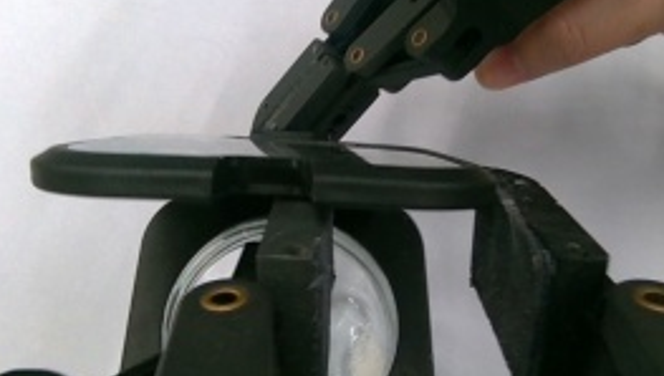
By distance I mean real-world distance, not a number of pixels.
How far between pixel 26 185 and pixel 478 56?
0.645 ft

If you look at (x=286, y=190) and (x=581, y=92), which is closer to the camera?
(x=286, y=190)

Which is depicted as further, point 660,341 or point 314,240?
point 314,240

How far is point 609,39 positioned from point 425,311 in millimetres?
91

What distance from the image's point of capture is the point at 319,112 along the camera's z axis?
17.7 cm

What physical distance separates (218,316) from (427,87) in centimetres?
22.0

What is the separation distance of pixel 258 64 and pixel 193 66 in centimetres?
3.2

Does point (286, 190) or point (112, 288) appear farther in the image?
point (112, 288)

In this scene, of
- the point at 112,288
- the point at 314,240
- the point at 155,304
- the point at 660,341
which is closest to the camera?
the point at 660,341

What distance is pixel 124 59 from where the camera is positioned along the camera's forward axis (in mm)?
272

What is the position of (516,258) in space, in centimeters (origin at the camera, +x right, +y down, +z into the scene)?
(2.9, 1.1, 8.4)

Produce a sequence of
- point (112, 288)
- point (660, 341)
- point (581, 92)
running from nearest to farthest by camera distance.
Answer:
point (660, 341) → point (112, 288) → point (581, 92)

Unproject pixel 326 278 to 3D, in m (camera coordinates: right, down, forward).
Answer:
(-0.001, 0.014, 0.085)

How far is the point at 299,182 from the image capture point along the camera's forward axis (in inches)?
3.85

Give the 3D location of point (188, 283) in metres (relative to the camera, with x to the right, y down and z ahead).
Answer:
(-0.033, 0.022, 0.125)

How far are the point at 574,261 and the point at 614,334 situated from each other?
0.035 ft

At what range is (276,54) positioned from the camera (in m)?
0.277

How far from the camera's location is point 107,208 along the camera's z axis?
0.235 metres

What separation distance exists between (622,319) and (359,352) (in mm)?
73

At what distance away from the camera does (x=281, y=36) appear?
282 millimetres

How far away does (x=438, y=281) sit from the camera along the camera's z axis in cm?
22.5

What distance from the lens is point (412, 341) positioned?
131 mm

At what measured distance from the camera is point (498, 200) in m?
0.094
